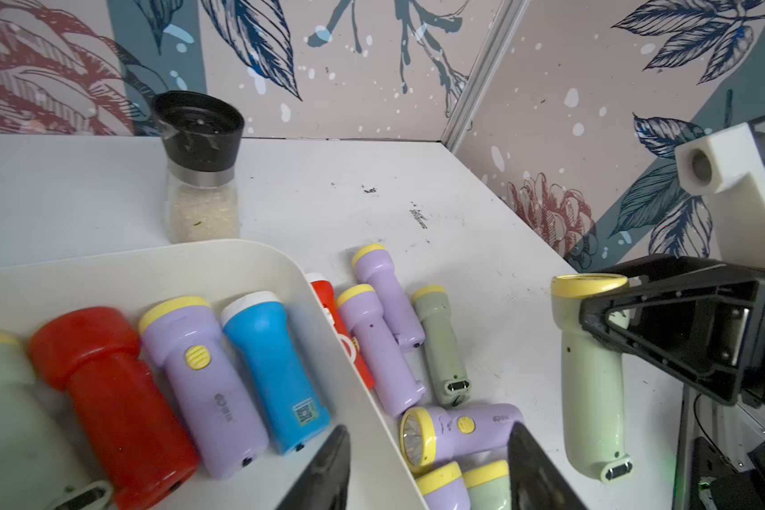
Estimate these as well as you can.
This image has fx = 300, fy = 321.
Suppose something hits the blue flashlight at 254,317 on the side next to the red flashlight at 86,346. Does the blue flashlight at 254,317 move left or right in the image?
Right.
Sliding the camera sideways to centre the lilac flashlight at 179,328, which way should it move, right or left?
Left.
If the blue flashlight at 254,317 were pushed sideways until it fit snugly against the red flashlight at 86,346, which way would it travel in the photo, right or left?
Left.
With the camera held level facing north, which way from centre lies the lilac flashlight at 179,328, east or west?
West.
